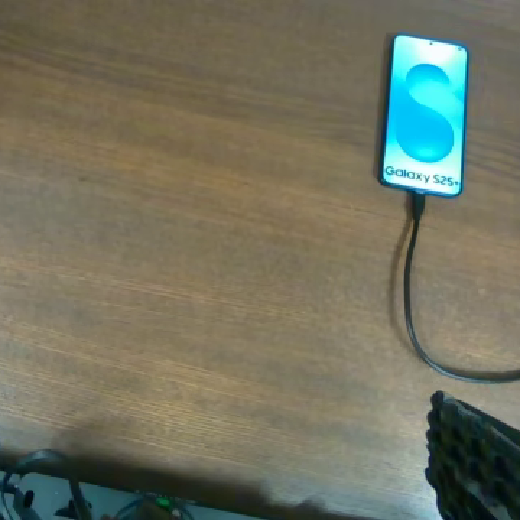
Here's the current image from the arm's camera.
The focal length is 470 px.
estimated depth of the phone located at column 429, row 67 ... 17.4 in.
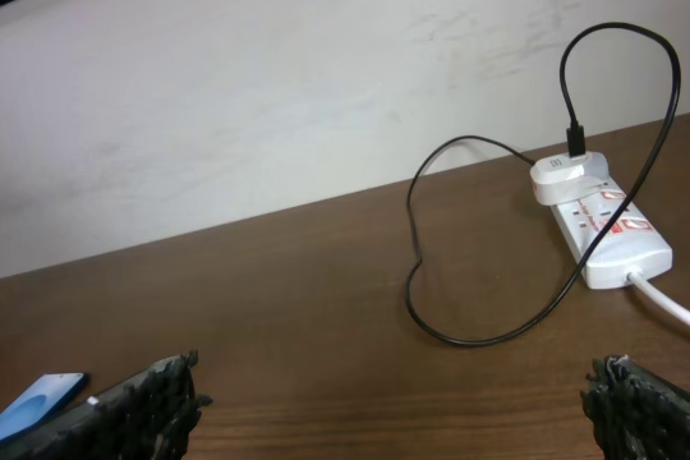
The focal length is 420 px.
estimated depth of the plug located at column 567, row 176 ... 15.2 in.
